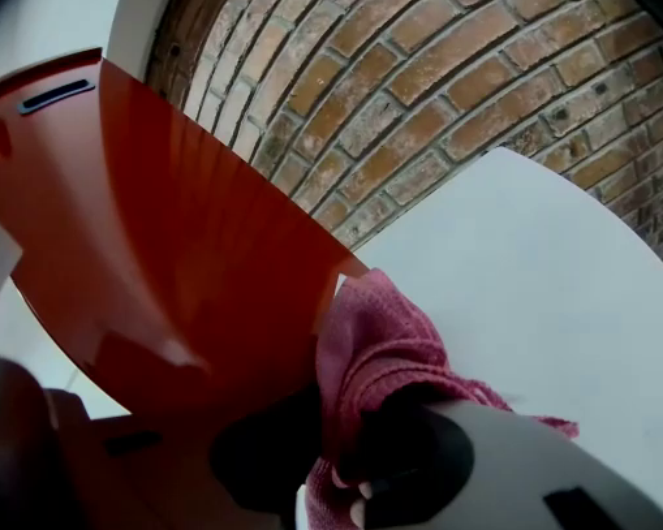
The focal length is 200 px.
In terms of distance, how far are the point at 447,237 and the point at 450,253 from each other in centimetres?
2.7

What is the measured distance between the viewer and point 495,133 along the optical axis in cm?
21.5

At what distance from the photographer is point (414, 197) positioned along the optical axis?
337 mm

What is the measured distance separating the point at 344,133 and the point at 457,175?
0.673 ft

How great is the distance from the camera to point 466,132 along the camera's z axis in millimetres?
234

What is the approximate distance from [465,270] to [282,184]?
0.387 m

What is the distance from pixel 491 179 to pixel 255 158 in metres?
0.438

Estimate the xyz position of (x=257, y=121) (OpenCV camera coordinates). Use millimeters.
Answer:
(-149, -281, 333)

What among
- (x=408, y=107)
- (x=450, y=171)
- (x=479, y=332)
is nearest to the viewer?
(x=479, y=332)

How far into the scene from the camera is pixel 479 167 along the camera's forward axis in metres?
0.244

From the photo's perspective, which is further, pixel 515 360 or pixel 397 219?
pixel 397 219

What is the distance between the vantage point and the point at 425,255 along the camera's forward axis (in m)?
0.298

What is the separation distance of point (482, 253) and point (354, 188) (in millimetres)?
252

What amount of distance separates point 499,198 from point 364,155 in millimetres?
227

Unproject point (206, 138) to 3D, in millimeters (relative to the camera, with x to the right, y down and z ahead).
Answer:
(-114, -114, 147)

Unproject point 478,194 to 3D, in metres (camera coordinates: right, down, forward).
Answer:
(0.214, -0.107, 0.238)

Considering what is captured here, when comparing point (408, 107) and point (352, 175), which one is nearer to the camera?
point (408, 107)

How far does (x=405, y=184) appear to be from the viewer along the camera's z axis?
327 millimetres

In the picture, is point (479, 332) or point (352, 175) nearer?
point (479, 332)

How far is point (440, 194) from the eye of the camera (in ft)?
0.983

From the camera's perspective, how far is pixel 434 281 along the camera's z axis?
0.271 meters

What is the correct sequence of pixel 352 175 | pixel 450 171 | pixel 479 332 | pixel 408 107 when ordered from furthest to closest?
1. pixel 352 175
2. pixel 450 171
3. pixel 408 107
4. pixel 479 332

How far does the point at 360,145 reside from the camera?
311 millimetres
